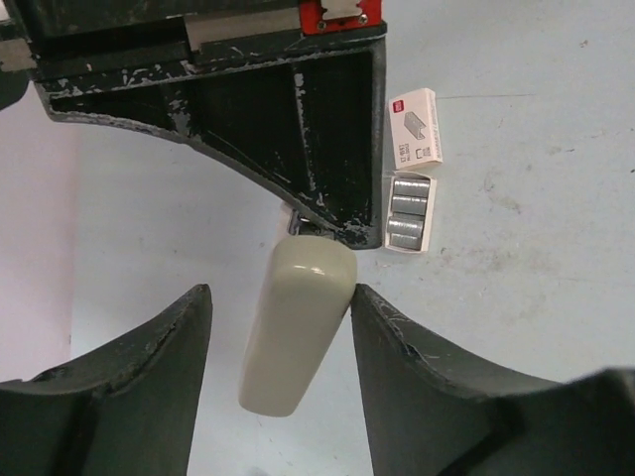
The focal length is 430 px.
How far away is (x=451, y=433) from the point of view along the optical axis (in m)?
0.061

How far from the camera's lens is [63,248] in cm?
62.6

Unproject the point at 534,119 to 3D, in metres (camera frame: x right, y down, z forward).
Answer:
(0.142, -0.078, 0.289)

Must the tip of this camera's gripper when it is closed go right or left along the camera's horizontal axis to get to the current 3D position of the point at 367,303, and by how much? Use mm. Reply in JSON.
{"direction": "right", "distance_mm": 27}

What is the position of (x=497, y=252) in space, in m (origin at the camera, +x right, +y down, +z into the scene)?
(0.123, 0.010, 0.302)

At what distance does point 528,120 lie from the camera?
0.291m

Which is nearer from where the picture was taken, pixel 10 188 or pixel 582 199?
pixel 582 199

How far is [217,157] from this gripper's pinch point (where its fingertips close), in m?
0.050

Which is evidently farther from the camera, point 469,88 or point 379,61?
point 469,88

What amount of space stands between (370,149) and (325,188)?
0.069 ft

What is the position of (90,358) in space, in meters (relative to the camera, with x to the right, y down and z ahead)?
(-0.045, 0.024, 0.081)

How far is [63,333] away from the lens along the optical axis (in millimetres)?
639

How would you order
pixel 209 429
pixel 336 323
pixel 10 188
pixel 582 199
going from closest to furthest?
pixel 336 323 < pixel 582 199 < pixel 209 429 < pixel 10 188

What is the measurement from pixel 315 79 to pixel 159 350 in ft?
0.282

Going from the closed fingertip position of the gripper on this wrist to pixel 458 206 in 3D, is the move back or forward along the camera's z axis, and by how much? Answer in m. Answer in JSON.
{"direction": "forward", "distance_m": 0.167}

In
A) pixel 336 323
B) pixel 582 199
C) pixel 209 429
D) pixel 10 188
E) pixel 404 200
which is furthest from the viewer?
pixel 10 188

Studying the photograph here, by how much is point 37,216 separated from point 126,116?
587 millimetres

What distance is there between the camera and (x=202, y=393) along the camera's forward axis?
468 millimetres

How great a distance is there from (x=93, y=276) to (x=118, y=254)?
74 millimetres

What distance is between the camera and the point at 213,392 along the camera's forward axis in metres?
0.458

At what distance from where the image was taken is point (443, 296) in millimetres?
322

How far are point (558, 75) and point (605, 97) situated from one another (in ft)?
0.101

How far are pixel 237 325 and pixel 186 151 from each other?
0.208 metres

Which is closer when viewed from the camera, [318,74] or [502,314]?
[318,74]

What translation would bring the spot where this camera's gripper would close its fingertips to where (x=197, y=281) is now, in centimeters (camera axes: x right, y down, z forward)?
(-12.2, 3.0, 32.2)

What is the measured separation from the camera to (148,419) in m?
0.078

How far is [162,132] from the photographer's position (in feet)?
0.416
